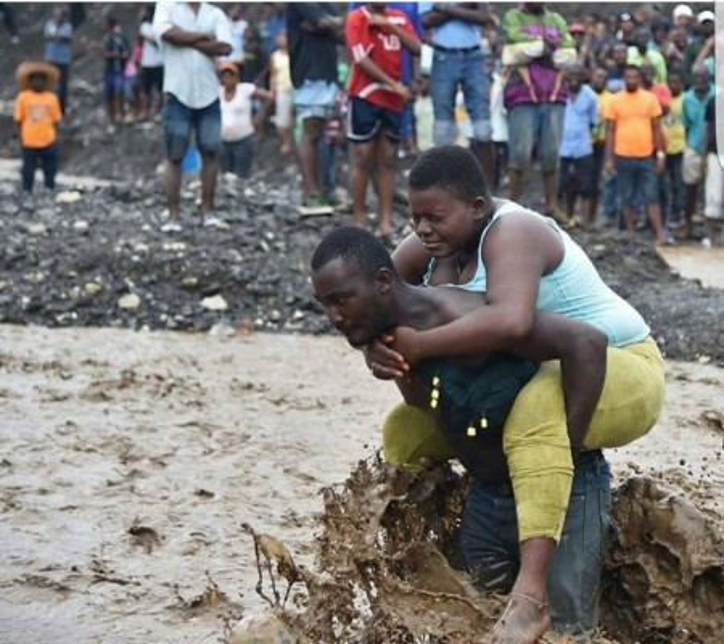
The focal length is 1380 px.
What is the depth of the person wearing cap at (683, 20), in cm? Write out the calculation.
Endpoints: (686, 4), (686, 34)
Actual span ≈ 34.6 cm
Apparent span = 34 - 4 = 30 px
Depth = focal length · actual span / apparent span = 1380 · 34.6 / 30 = 1591.6 cm
